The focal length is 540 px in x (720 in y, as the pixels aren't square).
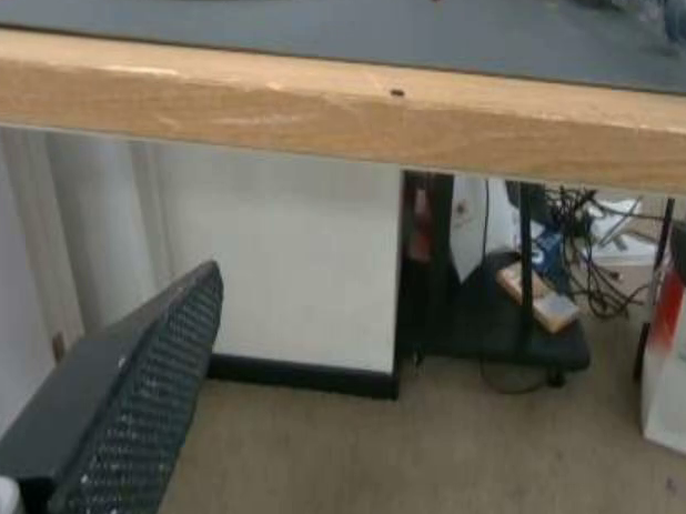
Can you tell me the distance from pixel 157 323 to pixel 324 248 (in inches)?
38.61

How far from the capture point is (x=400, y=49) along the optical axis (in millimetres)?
257

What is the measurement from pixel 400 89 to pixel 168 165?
0.918 meters

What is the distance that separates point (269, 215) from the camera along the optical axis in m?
1.072

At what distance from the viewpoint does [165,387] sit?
9.6 cm

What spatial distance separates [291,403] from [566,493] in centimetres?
57.7

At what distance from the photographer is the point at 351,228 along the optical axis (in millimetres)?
1047

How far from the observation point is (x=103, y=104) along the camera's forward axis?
0.236 metres

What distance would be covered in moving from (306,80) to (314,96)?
1.1 centimetres

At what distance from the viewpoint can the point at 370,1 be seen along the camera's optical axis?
1.064 feet

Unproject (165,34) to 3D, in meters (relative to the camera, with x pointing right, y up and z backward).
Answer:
(-0.084, 0.080, -0.263)

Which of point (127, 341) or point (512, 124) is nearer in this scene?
point (127, 341)

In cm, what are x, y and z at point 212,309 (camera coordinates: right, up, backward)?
(-2.7, -0.8, -11.6)

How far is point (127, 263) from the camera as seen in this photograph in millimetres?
1066

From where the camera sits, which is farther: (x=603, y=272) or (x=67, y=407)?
(x=603, y=272)

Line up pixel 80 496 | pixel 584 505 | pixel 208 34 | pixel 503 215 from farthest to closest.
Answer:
1. pixel 503 215
2. pixel 584 505
3. pixel 208 34
4. pixel 80 496

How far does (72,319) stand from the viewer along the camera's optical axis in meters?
1.077

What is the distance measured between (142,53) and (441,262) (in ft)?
3.251

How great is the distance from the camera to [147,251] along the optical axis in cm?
105.0

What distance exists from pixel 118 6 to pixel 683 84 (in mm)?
287

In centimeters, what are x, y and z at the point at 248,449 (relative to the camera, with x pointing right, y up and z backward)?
(-18.6, -28.4, -111.6)

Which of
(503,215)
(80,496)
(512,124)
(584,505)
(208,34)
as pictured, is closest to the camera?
(80,496)

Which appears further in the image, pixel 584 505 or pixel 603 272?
pixel 603 272
